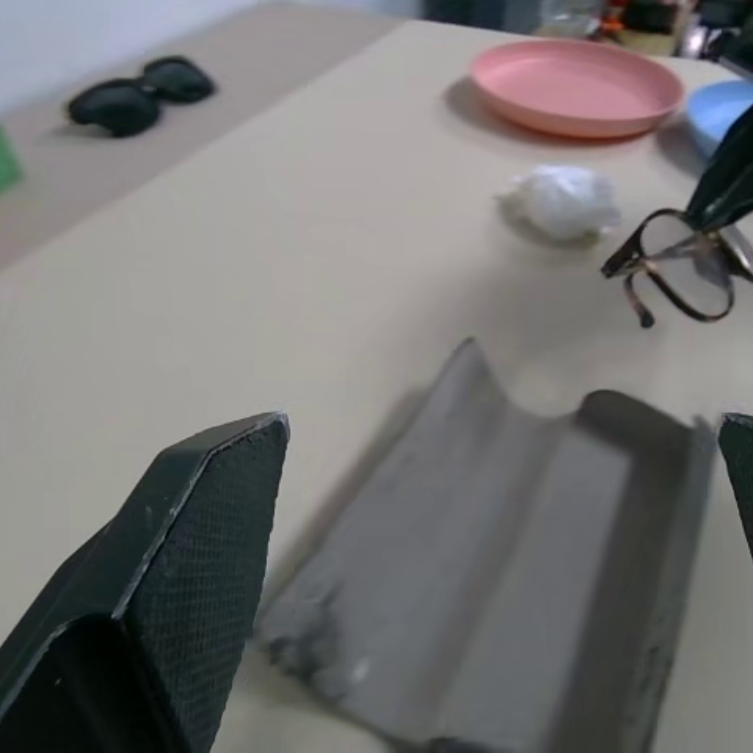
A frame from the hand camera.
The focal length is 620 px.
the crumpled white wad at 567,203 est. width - 5 cm.
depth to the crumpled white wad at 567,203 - 37 cm.
